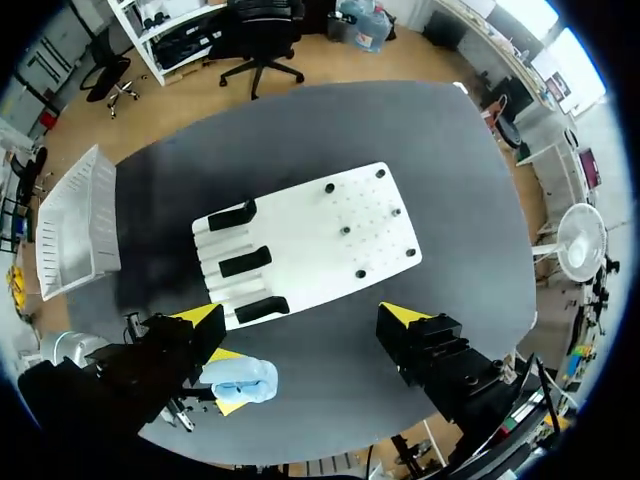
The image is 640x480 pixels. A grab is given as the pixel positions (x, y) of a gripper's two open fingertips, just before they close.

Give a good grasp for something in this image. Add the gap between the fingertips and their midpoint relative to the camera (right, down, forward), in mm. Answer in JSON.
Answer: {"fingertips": [[232, 203], [239, 233]], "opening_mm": 42, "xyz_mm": [-94, -19, 263]}

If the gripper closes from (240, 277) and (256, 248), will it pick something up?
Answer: No

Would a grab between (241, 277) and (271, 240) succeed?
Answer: No

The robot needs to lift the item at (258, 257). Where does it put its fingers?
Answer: [[243, 246], [253, 278]]

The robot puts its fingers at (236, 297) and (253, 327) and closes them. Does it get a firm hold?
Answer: Yes

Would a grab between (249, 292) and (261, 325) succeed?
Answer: Yes

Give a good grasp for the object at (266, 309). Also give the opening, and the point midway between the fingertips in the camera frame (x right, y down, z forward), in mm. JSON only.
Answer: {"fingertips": [[257, 291], [269, 322]], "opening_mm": 42, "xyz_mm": [-56, 92, 250]}

